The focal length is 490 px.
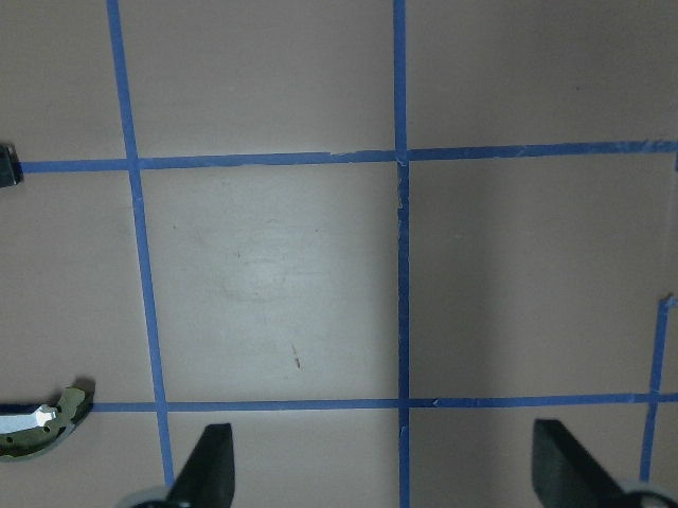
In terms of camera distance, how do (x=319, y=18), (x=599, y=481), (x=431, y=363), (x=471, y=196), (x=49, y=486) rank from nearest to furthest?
1. (x=599, y=481)
2. (x=319, y=18)
3. (x=471, y=196)
4. (x=431, y=363)
5. (x=49, y=486)

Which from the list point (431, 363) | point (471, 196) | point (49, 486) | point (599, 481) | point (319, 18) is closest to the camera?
point (599, 481)

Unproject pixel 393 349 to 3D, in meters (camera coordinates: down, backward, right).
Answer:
(0.090, -0.470, 0.050)

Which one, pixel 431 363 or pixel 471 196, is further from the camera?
pixel 431 363

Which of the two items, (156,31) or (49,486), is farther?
(49,486)

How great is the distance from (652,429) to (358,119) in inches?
16.30

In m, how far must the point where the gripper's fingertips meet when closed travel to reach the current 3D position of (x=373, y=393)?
0.33

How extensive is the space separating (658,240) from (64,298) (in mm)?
552

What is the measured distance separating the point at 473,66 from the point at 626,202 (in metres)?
0.18

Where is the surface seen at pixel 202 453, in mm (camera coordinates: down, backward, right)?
(51, -127, -36)

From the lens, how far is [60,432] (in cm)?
46.5

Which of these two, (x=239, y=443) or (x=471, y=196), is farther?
(x=239, y=443)

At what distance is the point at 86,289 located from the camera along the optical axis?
46.5 centimetres

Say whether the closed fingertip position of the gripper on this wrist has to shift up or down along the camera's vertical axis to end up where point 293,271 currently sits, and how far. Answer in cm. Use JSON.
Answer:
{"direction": "up", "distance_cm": 4.3}

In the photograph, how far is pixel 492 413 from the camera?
482 mm

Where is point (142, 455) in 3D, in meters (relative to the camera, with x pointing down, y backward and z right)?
(0.205, -0.503, -0.204)

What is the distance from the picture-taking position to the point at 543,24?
0.40 meters

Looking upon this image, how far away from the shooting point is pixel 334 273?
17.95 inches

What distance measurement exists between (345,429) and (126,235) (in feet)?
0.92

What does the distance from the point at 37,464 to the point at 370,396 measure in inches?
13.94

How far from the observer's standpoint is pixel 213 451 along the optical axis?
0.418ft

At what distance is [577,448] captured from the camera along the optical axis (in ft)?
0.41

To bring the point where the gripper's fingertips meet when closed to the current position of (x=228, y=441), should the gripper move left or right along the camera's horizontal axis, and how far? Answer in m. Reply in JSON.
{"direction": "left", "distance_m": 0.045}

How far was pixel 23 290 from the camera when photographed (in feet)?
1.53

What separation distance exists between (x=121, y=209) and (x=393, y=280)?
0.846 ft

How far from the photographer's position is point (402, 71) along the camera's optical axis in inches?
16.35

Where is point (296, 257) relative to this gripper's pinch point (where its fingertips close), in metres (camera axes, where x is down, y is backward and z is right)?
(-0.056, -0.293, -0.055)
